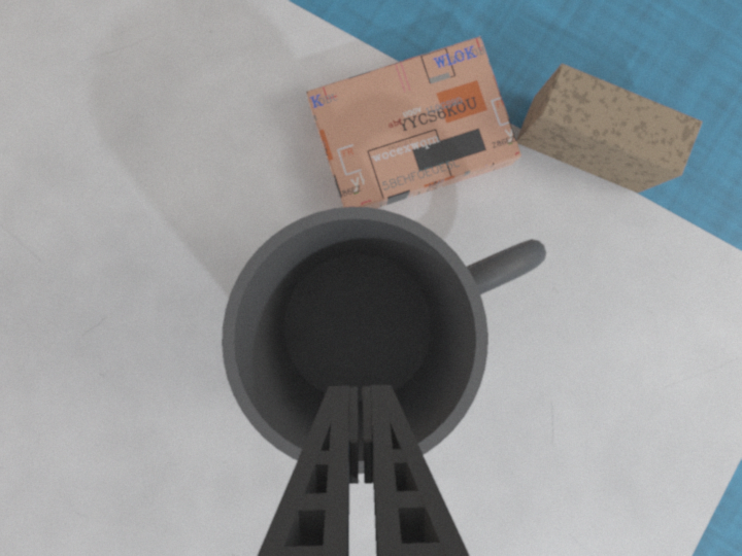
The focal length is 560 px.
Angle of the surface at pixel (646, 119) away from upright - 90°
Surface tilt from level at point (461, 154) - 0°
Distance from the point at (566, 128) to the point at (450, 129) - 1.9 inches
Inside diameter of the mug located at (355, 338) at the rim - 2.8 inches
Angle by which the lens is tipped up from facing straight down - 3°
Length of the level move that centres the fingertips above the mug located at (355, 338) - 0.5 inches
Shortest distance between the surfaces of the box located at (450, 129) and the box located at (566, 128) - 0.2 inches
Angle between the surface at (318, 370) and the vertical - 90°
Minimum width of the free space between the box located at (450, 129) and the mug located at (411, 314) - 0.5 inches
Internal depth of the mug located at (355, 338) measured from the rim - 3.7 inches
